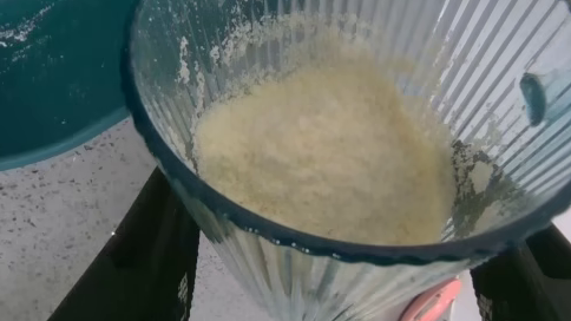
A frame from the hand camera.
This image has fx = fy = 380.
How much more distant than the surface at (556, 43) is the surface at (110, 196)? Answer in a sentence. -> It's 0.166 meters deeper.
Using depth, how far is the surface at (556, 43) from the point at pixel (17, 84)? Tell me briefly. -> Roughly 0.178 meters.
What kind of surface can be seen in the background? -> A speckled light grey surface
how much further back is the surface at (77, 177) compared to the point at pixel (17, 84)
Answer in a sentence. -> Depth difference is 0.085 meters.
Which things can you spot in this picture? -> There is a ribbed clear container with pale powder in it, part of a teal rounded object, dark gripper fingers, and a bit of something pink.
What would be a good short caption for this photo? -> Pale powder in a ribbed clear container
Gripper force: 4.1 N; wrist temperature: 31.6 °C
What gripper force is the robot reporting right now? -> The gripper force reads 4.1 N.
